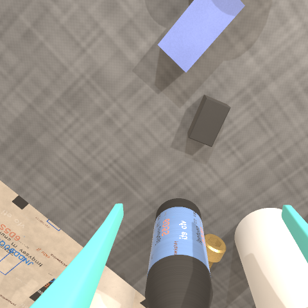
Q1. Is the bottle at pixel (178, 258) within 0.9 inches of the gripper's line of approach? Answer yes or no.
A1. no

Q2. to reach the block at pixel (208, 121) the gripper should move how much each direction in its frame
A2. Your fingertips get to the block at pixel (208, 121) if you move the hand 0.3 inches to the right, 1.4 inches up and 2.7 inches forward.

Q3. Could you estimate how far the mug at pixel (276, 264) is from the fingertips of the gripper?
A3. From the end effector fingertips to the mug at pixel (276, 264) it is 3.3 inches.

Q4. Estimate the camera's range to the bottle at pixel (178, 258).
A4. From the viewpoint of this photo, the bottle at pixel (178, 258) is 6.3 inches away.

